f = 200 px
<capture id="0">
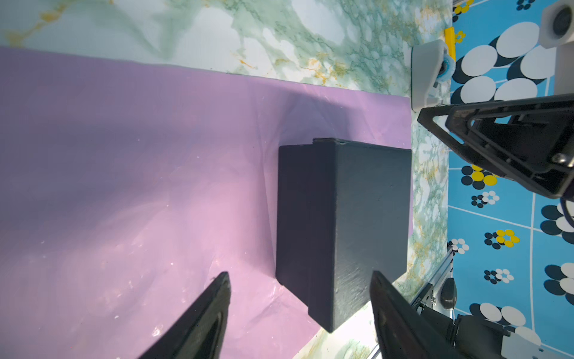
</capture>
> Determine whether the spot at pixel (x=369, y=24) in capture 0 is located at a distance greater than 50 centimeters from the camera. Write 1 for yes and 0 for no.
0
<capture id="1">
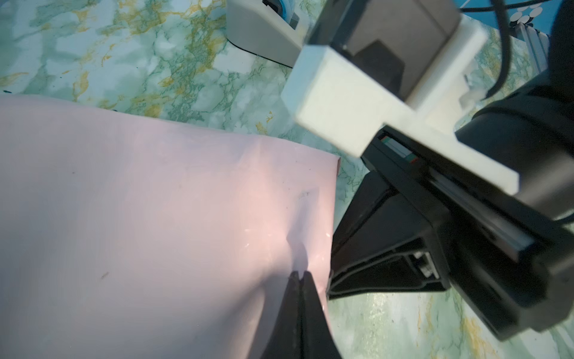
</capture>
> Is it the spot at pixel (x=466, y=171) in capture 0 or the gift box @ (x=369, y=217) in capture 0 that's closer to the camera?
the gift box @ (x=369, y=217) in capture 0
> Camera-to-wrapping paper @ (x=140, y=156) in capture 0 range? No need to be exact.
roughly 13 centimeters
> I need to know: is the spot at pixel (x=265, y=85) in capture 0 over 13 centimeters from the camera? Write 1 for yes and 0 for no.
1
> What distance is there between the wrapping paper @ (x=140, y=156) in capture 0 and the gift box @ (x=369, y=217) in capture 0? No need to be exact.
roughly 18 centimeters
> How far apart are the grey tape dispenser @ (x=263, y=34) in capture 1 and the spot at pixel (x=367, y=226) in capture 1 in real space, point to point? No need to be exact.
roughly 22 centimeters
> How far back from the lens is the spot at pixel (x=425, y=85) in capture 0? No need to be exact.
roughly 39 centimeters
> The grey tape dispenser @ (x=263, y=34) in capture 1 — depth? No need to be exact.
roughly 22 centimeters
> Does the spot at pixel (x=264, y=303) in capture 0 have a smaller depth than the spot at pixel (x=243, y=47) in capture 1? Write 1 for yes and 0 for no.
1
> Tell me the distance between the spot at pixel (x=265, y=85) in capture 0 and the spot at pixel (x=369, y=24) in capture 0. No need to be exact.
roughly 22 centimeters
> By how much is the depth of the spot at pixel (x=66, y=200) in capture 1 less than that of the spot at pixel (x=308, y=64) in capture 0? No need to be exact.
14 centimeters
